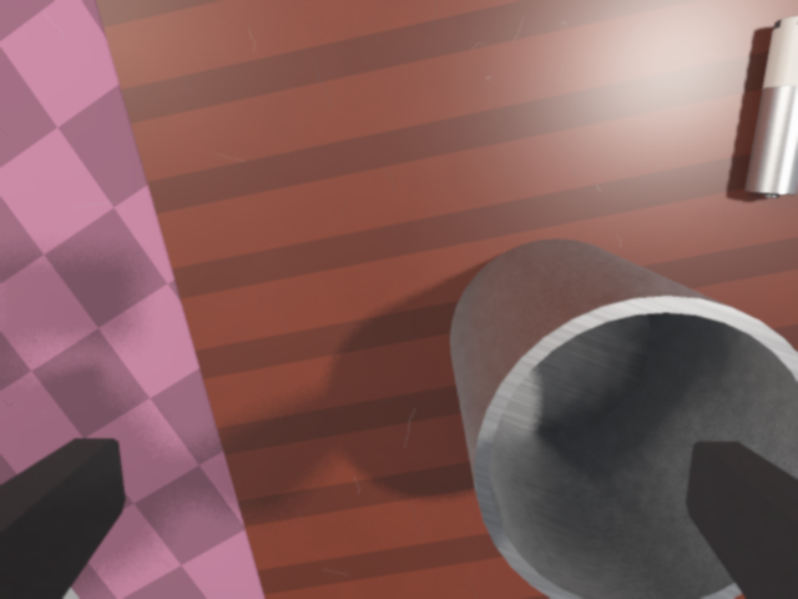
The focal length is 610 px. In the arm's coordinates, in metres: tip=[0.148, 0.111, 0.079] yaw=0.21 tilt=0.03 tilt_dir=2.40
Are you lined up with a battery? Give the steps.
Battery: at (777, 119)
Spot straight below the gripper: (411, 302)
Gap right in the image ≈ 0.108 m
Gap up in the image ≈ 0.059 m
Image right, in the arm's axes = (cos(yaw), sin(yaw)) = (cos(0.21), sin(0.21)) = (0.978, 0.208)
Image up, in the arm's axes = (-sin(yaw), cos(yaw)) = (-0.208, 0.978)
Move = gap right × image right + gap up × image up = 0.108 × (0.978, 0.208) + 0.059 × (-0.208, 0.978) = (0.093, 0.080) m
Target = tip + move = (0.148, 0.111) + (0.093, 0.080) = (0.241, 0.191) m
Distance to move = √(0.093² + 0.080²) = 0.123 m
Lined up (within 0.02 m)? 0.123 ≥ 0.02, so no
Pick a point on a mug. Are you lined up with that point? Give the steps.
Mug: at (609, 417)
Spot straight below the gripper: (411, 302)
Gap right in the image ≈ 0.068 m
Gap up in the image ≈ -0.038 m
Image right, in the arm's axes = (cos(yaw), sin(yaw)) = (cos(0.21), sin(0.21)) = (0.978, 0.208)
Image up, in the arm's axes = (-sin(yaw), cos(yaw)) = (-0.208, 0.978)
Move = gap right × image right + gap up × image up = 0.068 × (0.978, 0.208) + (-0.038) × (-0.208, 0.978) = (0.074, -0.023) m
Target = tip + move = (0.148, 0.111) + (0.074, -0.023) = (0.222, 0.088) m
Distance to move = √(0.074² + (-0.023)²) = 0.077 m
Lined up (within 0.02 m)? 0.077 ≥ 0.02, so no
